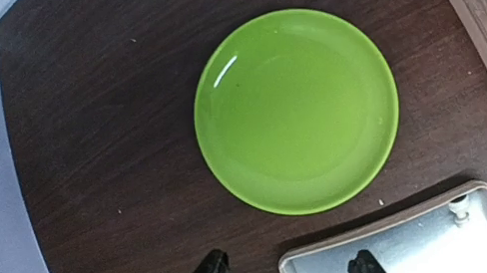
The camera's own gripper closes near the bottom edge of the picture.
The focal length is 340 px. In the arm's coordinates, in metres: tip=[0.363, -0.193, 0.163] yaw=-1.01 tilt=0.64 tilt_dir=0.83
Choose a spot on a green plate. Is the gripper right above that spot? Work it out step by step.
Green plate: pixel (298, 105)
Where the gripper would land: (327, 205)
Gap right in the image ≈ -0.023 m
Gap up in the image ≈ 0.072 m
Image right, in the arm's axes = (cos(yaw), sin(yaw)) = (cos(-1.01), sin(-1.01)) = (0.532, -0.847)
Image up, in the arm's axes = (-sin(yaw), cos(yaw)) = (0.847, 0.532)
Move = gap right × image right + gap up × image up = -0.023 × (0.532, -0.847) + 0.072 × (0.847, 0.532) = (0.049, 0.058) m
New position = tip + move = (0.363, -0.193) + (0.049, 0.058) = (0.412, -0.135) m
Distance to move = √(0.049² + 0.058²) = 0.076 m
Lined up (within 0.02 m)? 0.076 ≥ 0.02, so no
